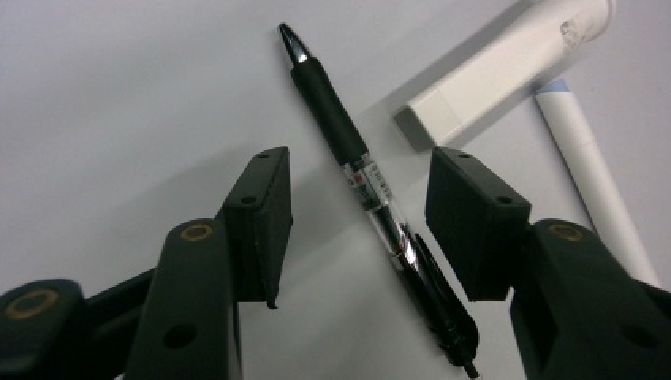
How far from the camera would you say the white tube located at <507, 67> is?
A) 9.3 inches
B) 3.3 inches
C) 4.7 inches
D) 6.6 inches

C

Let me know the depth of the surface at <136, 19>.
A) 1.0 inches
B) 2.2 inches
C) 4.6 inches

C

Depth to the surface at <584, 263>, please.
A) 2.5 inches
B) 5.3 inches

A

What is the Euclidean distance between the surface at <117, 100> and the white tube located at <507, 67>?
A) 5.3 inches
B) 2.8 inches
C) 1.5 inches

A

